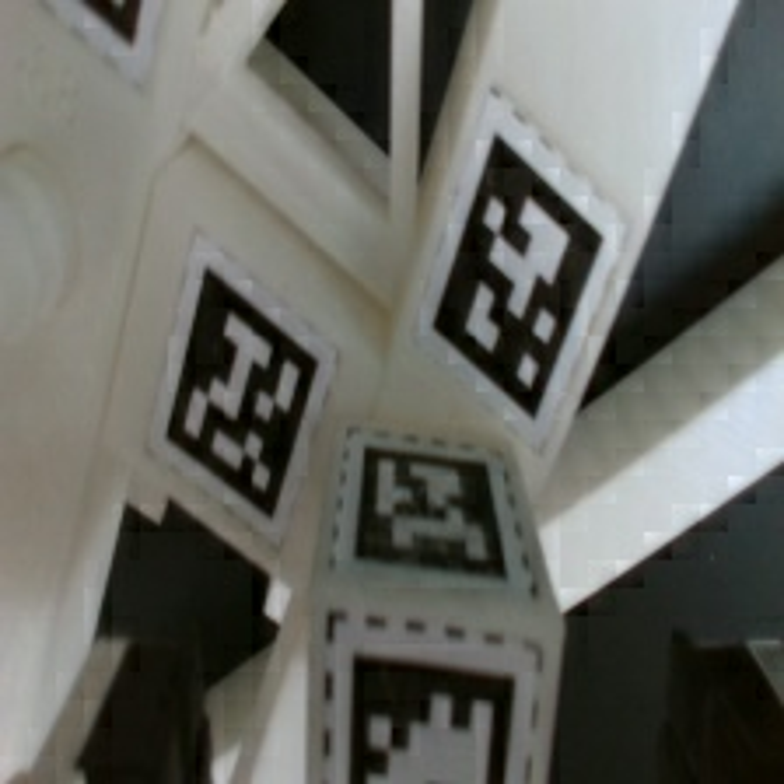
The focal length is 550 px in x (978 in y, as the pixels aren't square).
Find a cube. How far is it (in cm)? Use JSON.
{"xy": [439, 628], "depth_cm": 6.7}
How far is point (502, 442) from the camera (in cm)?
9.5
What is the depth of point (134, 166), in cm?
8.6
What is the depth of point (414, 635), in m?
0.067
